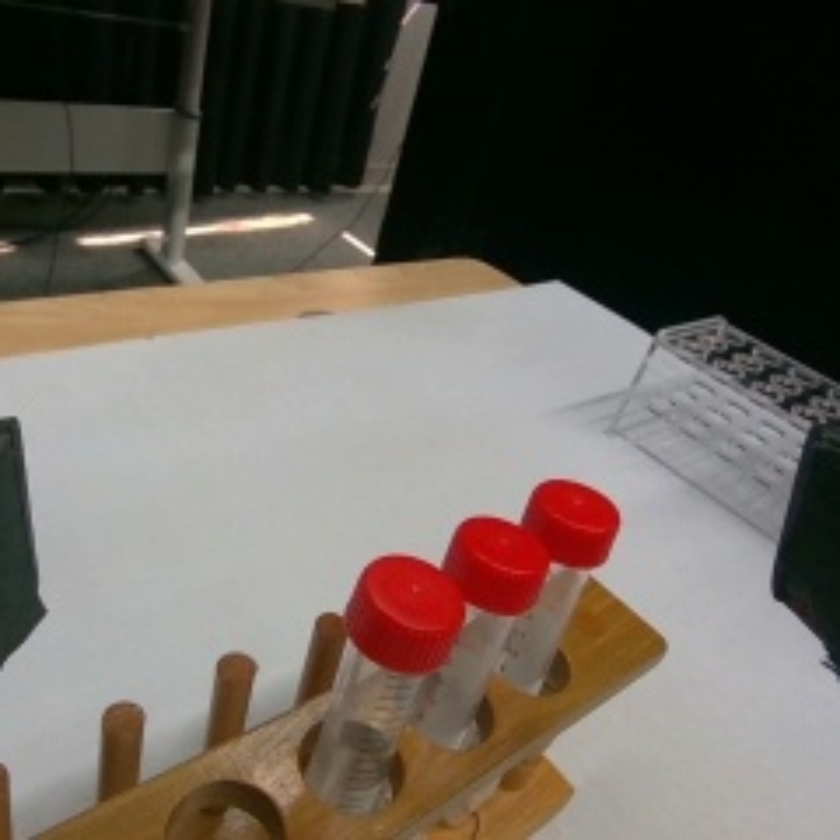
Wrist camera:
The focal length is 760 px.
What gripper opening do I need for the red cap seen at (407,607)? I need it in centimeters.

1.9 cm, roughly.

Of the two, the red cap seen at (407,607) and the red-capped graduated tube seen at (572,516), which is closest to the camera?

Pretty sure it's the red cap.

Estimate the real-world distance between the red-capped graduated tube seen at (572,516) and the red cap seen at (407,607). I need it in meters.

roughly 0.054 m

